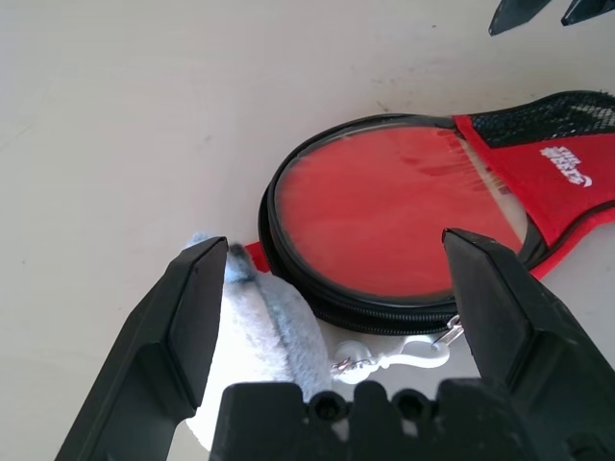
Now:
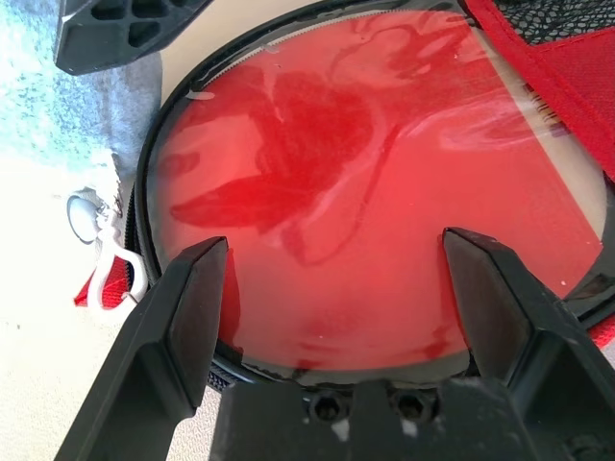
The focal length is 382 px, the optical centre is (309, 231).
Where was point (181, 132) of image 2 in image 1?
[279, 187]
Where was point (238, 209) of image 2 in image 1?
[318, 231]
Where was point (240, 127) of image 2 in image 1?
[317, 188]
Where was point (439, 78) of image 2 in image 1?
[437, 171]
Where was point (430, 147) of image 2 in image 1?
[430, 207]
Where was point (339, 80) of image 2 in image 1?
[377, 167]
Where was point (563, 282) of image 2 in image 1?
hidden
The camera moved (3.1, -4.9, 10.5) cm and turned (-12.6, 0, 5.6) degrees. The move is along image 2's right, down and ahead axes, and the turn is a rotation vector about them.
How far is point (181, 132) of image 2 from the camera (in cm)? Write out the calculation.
Match in image 1: (279, 187)
Lens distortion: small
Corrected for the turn = (279, 187) rotated by (12.6, 0, -5.6) degrees = (269, 102)
Parallax in x = 269 - 181 = 88 px
Pixels from centre = 269 - 309 = -40 px
Depth = (focal length * move right - pixels from centre * move ahead) / parallax = (382 * 3.1 - (-40) * 10.5) / 88 = (1184.2 - (-420)) / 88 = 1604.2 / 88 = 18.2 cm
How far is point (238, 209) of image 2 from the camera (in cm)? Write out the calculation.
Match in image 1: (318, 231)
Lens distortion: small
Corrected for the turn = (318, 231) rotated by (12.6, 0, -5.6) degrees = (314, 145)
Parallax in x = 314 - 238 = 76 px
Pixels from centre = 314 - 309 = 5 px
Depth = (focal length * move right - pixels from centre * move ahead) / parallax = (382 * 3.1 - 5 * 10.5) / 76 = (1184.2 - 52.5) / 76 = 1131.7 / 76 = 14.9 cm
